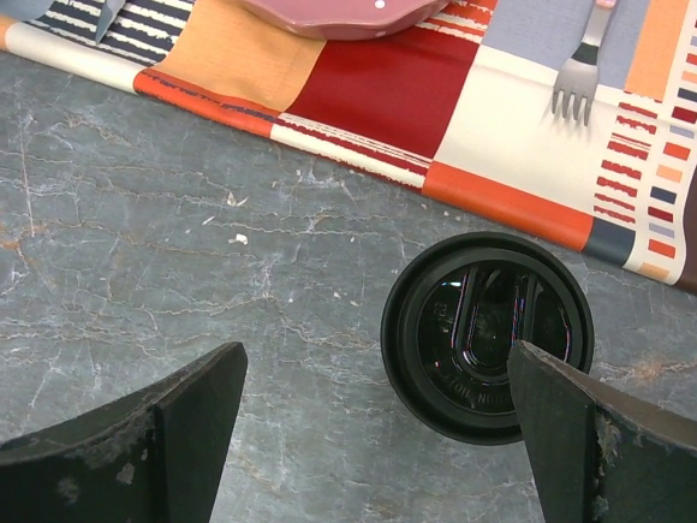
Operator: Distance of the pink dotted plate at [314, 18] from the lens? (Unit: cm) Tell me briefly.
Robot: 28.6 centimetres or so.
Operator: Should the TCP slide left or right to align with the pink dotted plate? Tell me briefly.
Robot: Looks like left.
